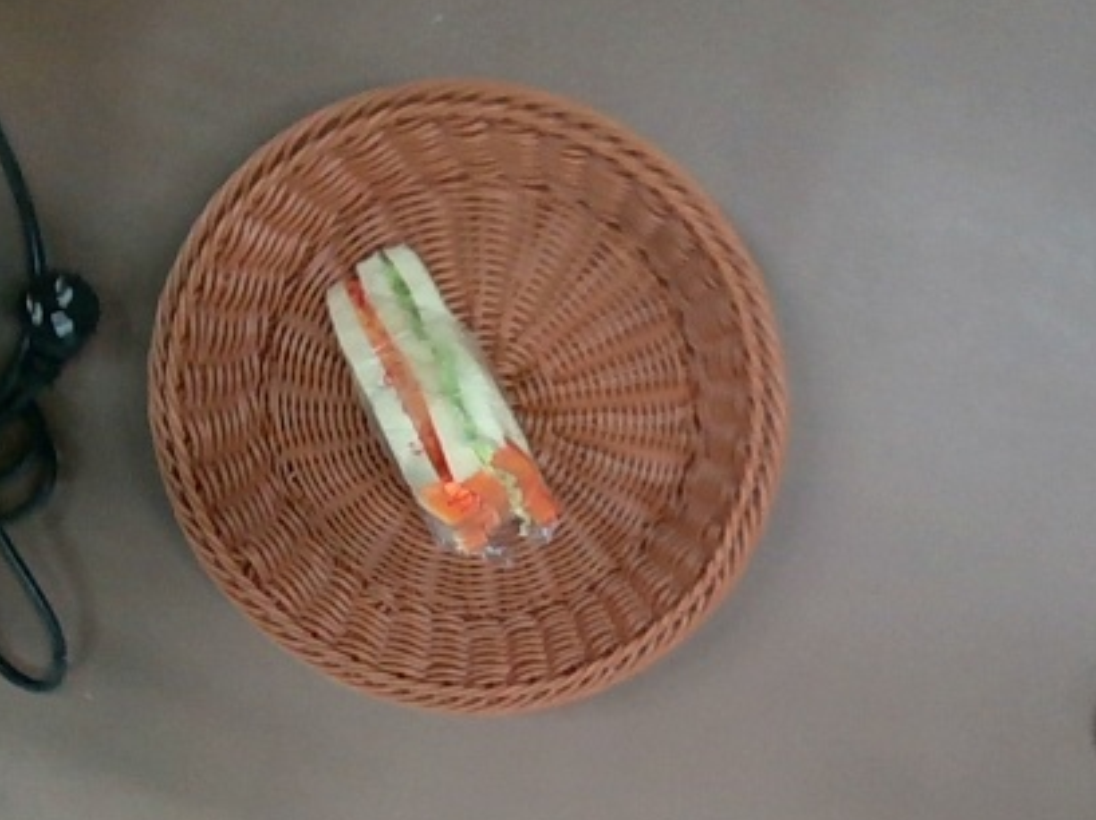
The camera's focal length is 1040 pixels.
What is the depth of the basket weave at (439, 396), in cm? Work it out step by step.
True size: about 29.2 cm
Opposite edges: (151, 396), (783, 396)
Size in pixels = 783 - 151 = 632 px
Depth = focal length * true size / size in pixels = 1040 * 29.2 / 632 = 48.1 cm
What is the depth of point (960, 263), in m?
0.51
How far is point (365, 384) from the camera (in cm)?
45.1
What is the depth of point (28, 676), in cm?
57.1
